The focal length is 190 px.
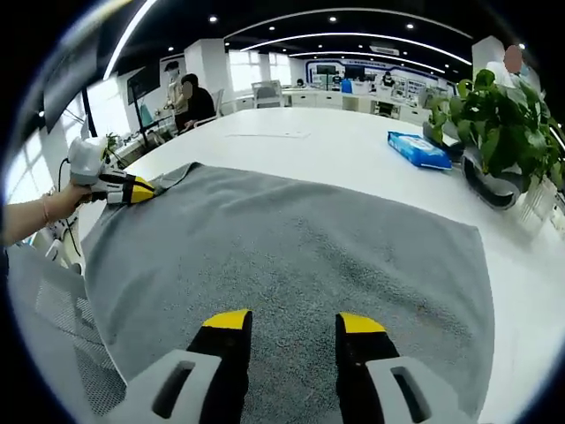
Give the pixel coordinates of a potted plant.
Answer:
(494, 106)

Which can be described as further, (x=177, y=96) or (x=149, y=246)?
(x=177, y=96)

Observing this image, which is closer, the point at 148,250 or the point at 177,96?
the point at 148,250

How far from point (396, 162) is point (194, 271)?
40.2 cm

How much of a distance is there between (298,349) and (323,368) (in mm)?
24

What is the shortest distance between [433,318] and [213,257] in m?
0.225

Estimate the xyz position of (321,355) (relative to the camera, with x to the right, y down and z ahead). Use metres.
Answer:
(0.023, 0.094, 0.109)

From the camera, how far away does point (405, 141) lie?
1.165 ft

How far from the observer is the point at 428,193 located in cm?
24.5

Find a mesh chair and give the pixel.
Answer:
[62,309]

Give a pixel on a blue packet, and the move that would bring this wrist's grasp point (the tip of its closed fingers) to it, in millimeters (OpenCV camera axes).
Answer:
(418,148), offset (268, -221, 182)

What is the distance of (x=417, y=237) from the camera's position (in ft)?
0.597

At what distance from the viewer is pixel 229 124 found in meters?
0.751

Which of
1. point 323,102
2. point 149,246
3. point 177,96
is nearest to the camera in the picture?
point 149,246

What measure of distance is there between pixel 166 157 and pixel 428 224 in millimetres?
721

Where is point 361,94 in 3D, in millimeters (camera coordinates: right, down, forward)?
(1155, -2121, 2309)

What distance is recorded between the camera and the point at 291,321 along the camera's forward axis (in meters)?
0.132

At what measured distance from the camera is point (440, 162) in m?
0.297

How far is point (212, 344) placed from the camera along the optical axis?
67mm

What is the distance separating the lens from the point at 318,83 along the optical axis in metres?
4.522
